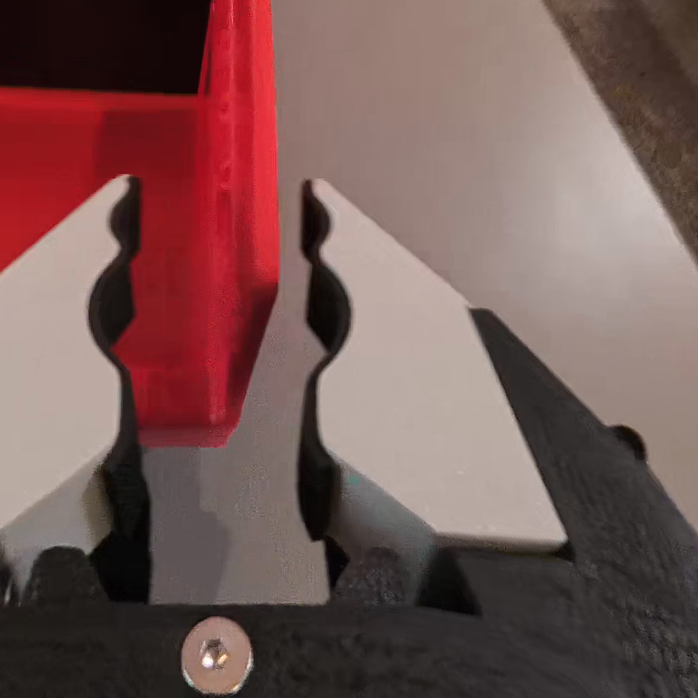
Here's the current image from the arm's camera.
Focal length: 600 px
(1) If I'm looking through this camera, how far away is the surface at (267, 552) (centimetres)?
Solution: 19.6 centimetres
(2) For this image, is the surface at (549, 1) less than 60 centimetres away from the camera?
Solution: No
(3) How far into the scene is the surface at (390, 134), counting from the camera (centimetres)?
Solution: 26.4 centimetres
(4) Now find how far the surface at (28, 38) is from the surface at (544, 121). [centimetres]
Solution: 22.8 centimetres
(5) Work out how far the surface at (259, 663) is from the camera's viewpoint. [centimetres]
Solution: 5.5 centimetres
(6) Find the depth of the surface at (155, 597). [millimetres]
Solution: 184 millimetres
